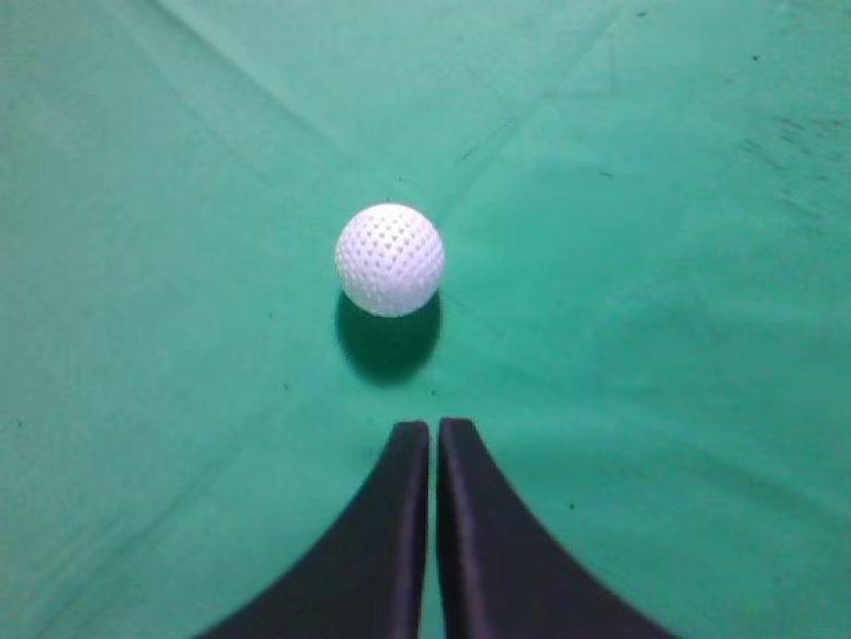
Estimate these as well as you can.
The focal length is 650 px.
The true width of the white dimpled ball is 3.8 cm.
